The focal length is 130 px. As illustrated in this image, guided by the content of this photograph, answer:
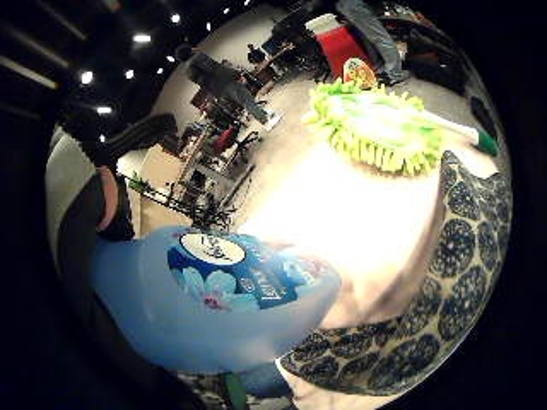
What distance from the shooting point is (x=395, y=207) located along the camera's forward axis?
0.09 meters
